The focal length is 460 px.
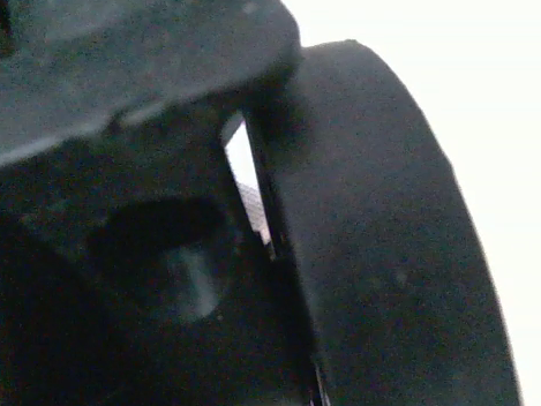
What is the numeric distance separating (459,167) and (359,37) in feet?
0.34

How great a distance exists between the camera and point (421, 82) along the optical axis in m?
0.27

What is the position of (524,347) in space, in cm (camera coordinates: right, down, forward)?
(11.6, 6.6, 20.2)

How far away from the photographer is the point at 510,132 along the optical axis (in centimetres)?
24.8

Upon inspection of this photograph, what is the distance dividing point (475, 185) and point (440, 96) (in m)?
0.06

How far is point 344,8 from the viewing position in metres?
0.30

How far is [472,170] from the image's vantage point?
24.1cm

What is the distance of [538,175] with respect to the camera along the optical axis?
23.6 cm

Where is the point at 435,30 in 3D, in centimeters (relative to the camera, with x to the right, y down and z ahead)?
(10.0, -10.4, 28.2)

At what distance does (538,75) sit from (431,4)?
0.258 ft

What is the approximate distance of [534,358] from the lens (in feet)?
0.66

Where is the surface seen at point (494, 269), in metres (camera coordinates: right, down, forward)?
(0.109, 0.032, 0.219)

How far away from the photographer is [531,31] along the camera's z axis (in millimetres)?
273

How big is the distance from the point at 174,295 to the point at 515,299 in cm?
20.7

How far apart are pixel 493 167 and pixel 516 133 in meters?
0.03

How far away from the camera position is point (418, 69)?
272 millimetres

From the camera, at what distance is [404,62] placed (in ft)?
0.90
